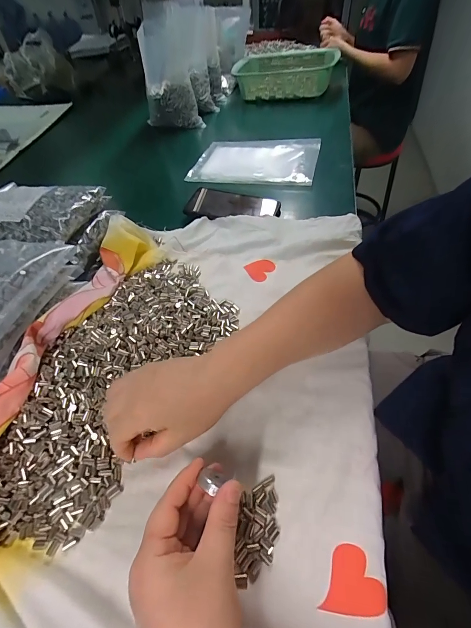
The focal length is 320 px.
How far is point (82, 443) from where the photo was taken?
30.7 centimetres

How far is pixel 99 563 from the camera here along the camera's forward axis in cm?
25.5

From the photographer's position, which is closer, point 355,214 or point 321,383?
point 321,383

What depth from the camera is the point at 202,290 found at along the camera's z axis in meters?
0.445

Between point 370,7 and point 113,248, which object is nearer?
point 113,248

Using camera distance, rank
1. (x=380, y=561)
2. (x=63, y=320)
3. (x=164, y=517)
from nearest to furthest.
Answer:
1. (x=164, y=517)
2. (x=380, y=561)
3. (x=63, y=320)

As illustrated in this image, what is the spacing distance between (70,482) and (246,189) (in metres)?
0.564

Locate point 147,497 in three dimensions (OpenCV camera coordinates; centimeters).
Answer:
(-7.9, 16.4, 28.3)

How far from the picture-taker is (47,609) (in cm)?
23.0

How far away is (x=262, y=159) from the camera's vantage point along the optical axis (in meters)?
0.667

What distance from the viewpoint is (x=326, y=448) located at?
29.5 cm

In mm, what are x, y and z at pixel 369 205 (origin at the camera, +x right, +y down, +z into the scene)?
(749, -606, 1771)

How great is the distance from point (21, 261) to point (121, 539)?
1.011 feet

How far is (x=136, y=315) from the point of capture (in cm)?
39.1

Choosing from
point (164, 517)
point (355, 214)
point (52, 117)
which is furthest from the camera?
point (52, 117)

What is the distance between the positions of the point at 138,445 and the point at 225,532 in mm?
111

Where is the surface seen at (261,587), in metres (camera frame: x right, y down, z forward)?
(0.020, 0.205, 0.237)

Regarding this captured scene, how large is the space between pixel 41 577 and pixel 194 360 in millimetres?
202

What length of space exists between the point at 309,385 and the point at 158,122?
0.866 metres

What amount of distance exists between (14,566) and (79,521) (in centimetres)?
5.1

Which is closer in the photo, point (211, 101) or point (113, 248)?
point (113, 248)

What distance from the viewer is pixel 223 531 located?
0.206m

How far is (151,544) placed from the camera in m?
0.201
